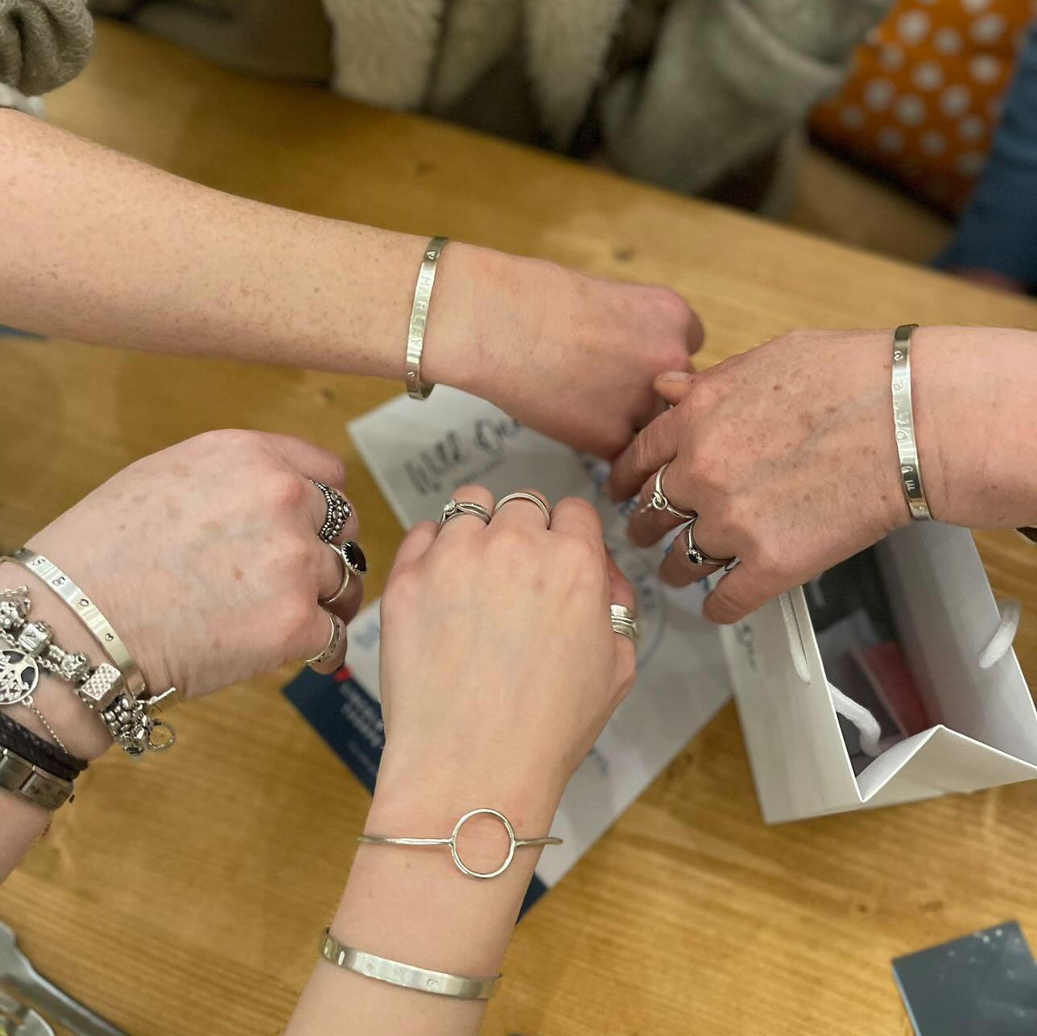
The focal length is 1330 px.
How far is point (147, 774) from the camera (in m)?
0.475
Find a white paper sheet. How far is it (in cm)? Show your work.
Position in the image: (665, 614)
Endpoints: (403, 398), (669, 759)
Size in pixels = sqrt((669 - 403)^2 + (759 - 398)^2) = 448 px
Actual size ≈ 16.9 cm
Depth = focal length * actual size / size in pixels = 1330 * 16.9 / 448 = 50.2 cm
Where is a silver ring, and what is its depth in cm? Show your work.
Position in the image: (333, 513)
Endpoints: (328, 485), (335, 539)
Size in pixels = sqrt((335 - 328)^2 + (539 - 485)^2) = 54 px
Actual size ≈ 1.8 cm
Depth = focal length * actual size / size in pixels = 1330 * 1.8 / 54 = 44.3 cm
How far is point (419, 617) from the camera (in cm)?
41.3
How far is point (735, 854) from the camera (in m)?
0.465
